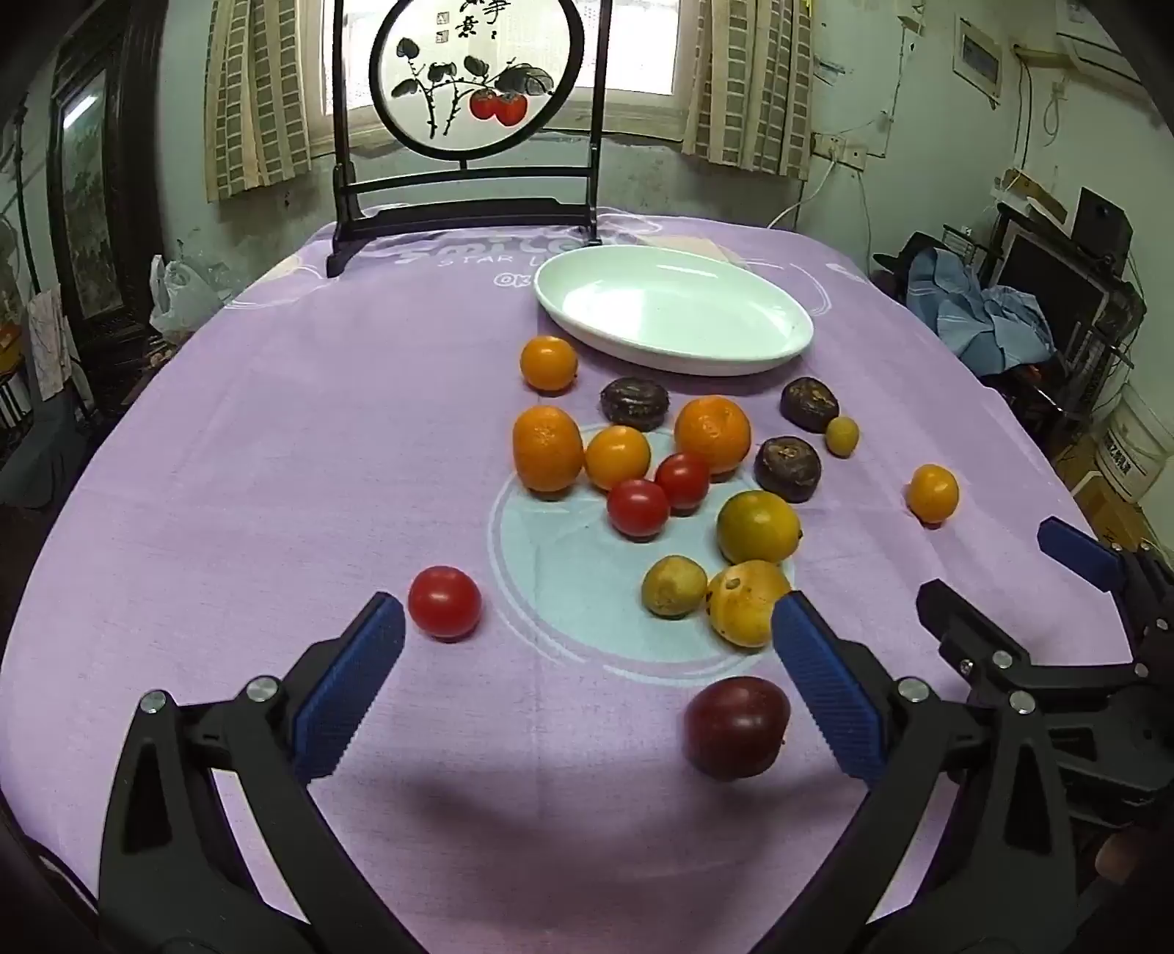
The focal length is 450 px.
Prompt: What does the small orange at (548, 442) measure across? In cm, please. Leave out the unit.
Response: 3.4

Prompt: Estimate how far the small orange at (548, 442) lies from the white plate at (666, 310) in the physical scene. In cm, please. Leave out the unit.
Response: 24.9

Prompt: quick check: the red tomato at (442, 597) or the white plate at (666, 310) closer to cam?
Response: red tomato

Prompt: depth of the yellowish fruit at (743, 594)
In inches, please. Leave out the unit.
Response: 6.5

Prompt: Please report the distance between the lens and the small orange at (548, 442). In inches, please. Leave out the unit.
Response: 8.6

